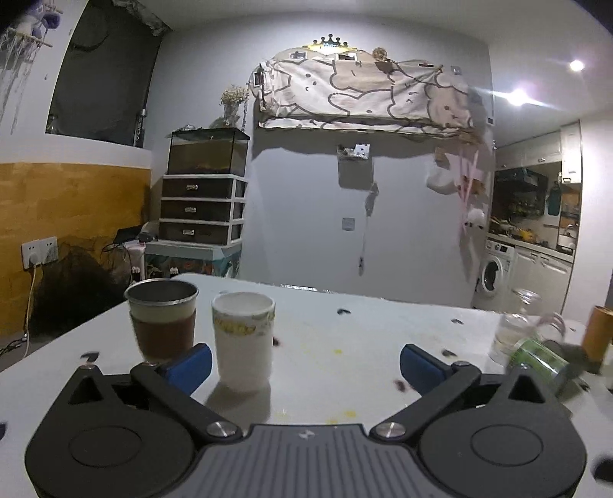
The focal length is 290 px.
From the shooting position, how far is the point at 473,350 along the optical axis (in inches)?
16.22

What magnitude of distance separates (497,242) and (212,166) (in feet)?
9.23

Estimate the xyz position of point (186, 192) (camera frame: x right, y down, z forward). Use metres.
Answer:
(-0.458, -0.335, 0.993)

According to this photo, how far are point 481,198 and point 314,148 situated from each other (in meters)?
0.76

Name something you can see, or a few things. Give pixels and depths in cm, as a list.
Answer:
- brown sleeve (164,338): 25.1 cm
- white paper cup (242,341): 25.4 cm

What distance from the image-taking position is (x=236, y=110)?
3.413ft

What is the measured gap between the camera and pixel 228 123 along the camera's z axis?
1037 mm

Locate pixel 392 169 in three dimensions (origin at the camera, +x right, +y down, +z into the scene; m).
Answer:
(0.359, -0.454, 1.086)

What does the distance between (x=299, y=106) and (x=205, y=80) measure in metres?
0.52

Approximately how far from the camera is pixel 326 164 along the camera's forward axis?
1116 mm

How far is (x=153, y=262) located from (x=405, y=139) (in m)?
1.14

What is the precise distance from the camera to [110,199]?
96.5 cm

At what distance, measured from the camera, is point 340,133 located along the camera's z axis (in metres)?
1.07

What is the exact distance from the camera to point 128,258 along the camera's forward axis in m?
0.95

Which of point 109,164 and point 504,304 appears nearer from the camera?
point 109,164

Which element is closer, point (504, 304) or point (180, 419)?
point (180, 419)

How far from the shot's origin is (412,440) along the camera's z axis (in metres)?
0.06

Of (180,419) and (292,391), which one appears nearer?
(180,419)
